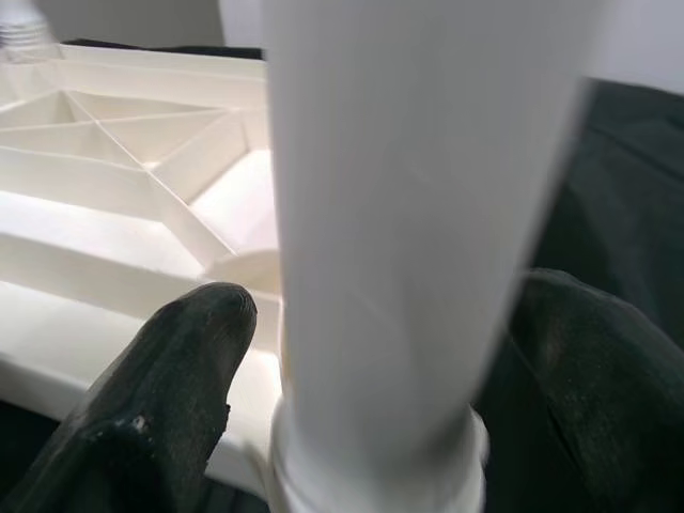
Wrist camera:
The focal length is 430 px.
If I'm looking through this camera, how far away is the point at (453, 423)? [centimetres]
8

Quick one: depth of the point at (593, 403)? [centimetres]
7

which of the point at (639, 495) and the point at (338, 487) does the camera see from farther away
point at (338, 487)

